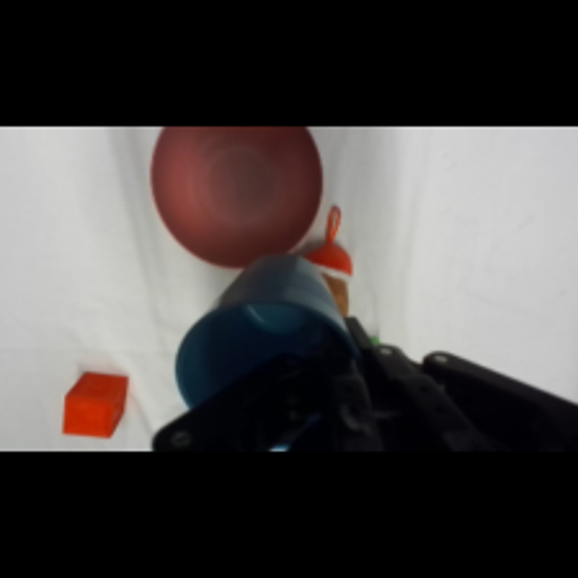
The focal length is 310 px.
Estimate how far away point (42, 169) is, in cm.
34.6
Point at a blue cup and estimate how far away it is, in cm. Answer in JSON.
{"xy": [264, 336], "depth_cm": 19.5}
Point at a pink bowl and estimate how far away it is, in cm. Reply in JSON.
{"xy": [238, 194], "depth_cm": 37.6}
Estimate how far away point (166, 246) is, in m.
0.387
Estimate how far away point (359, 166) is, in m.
0.392
